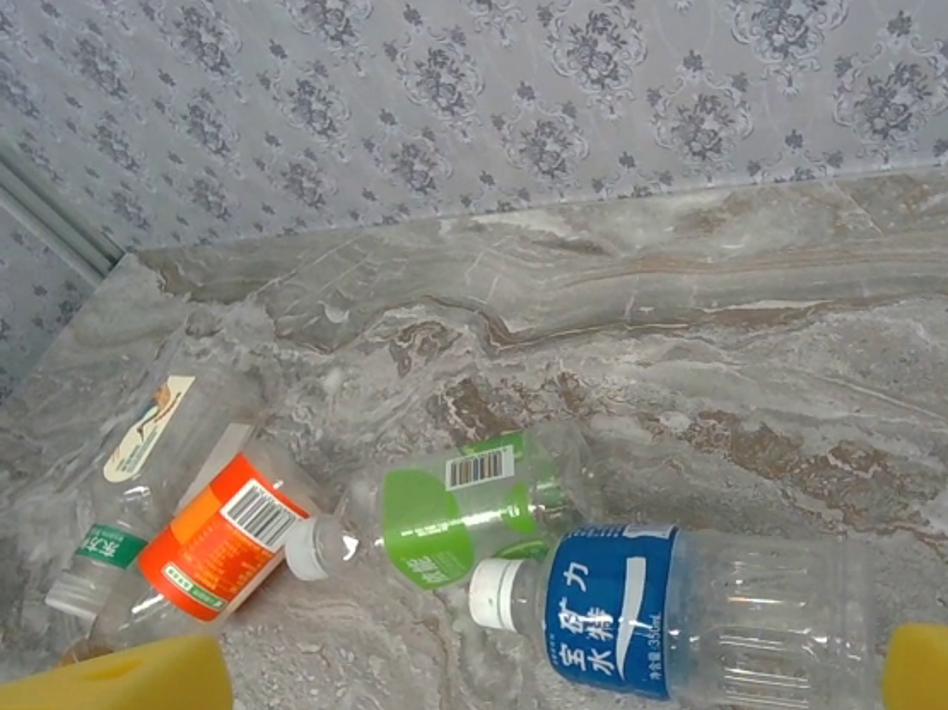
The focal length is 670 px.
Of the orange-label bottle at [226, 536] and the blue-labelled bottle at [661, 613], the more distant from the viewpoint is the orange-label bottle.
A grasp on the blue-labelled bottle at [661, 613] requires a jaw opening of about 2.4 inches.
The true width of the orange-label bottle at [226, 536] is 2.0 inches.
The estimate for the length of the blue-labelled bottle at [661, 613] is 6.1 inches.
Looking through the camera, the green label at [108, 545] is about 14.8 inches away.
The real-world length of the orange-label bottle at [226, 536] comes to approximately 3.0 inches.
